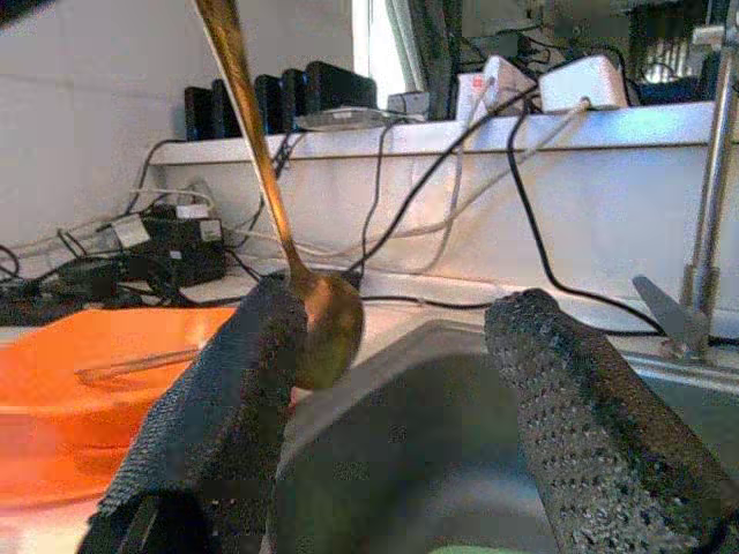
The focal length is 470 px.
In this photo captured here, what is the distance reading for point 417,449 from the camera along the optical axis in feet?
1.506

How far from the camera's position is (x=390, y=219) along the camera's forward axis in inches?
25.43

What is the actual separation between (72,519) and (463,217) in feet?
1.607

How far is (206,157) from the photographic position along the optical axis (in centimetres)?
83.9

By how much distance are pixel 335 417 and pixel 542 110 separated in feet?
1.289

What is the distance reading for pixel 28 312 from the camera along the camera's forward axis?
569 millimetres

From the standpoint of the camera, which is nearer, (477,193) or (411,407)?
(411,407)

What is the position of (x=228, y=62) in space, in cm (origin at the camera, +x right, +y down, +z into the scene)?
(-4.1, -6.0, 13.1)

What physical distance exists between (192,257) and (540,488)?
0.752m

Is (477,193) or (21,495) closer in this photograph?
(21,495)

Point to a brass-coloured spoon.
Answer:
(325,328)

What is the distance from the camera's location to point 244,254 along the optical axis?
817mm

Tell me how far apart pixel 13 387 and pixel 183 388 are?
34.1 centimetres

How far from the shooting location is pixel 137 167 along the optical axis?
2.881 ft

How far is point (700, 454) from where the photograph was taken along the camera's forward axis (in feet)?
0.199

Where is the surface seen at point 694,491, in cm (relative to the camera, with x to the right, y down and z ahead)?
(4.0, 2.7, 5.6)

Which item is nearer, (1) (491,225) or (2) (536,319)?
(2) (536,319)

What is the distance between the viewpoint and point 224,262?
0.809 metres
